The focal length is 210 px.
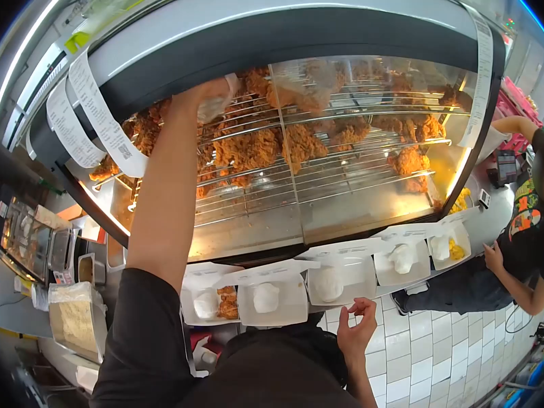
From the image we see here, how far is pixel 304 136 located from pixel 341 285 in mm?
417

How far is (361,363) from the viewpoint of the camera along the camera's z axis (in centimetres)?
31.1

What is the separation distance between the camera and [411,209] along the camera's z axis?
481 millimetres

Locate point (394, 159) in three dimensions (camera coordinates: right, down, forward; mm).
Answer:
(329, -123, 485)

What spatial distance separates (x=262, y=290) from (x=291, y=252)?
162mm

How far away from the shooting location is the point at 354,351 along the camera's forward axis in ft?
1.064

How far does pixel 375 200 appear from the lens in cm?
50.4

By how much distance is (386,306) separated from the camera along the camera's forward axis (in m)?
1.099

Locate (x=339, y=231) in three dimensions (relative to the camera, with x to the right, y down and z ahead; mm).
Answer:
(165, 66, 493)

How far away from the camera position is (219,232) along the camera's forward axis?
1.836 feet

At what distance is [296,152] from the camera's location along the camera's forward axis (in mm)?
361

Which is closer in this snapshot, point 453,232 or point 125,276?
point 125,276

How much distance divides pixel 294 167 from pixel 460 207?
0.674 m

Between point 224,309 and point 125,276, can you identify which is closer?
point 125,276

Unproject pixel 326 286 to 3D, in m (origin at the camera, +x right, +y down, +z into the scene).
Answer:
(0.149, 0.225, 0.528)

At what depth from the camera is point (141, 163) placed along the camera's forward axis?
0.767ft

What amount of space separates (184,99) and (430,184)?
0.655 m

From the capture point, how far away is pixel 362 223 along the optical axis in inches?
19.28

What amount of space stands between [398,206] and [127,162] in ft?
1.978

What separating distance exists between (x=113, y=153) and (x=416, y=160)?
64.9 centimetres
